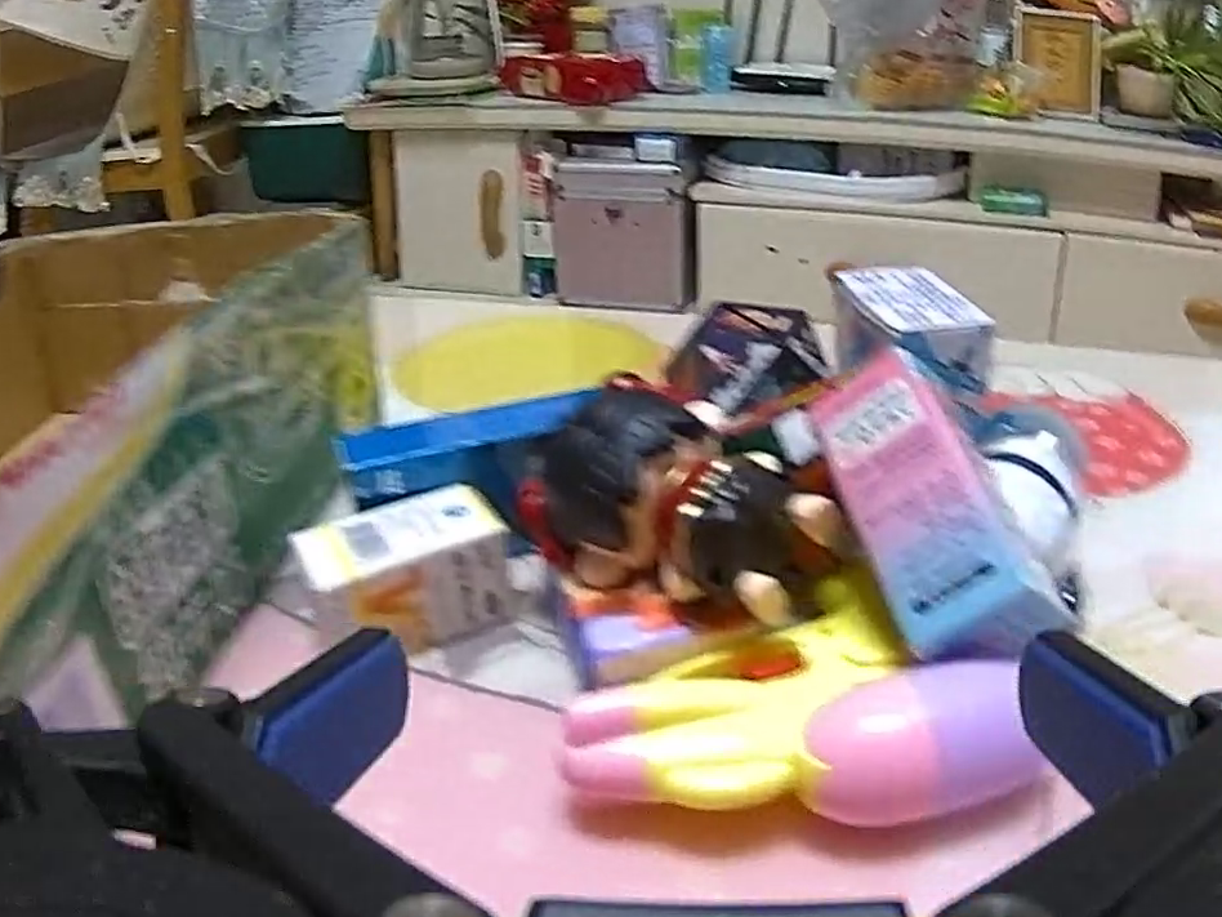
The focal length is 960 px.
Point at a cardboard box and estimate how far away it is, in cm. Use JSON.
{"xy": [418, 566], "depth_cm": 26.4}
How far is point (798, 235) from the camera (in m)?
1.27
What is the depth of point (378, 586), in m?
0.26
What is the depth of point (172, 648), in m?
0.23
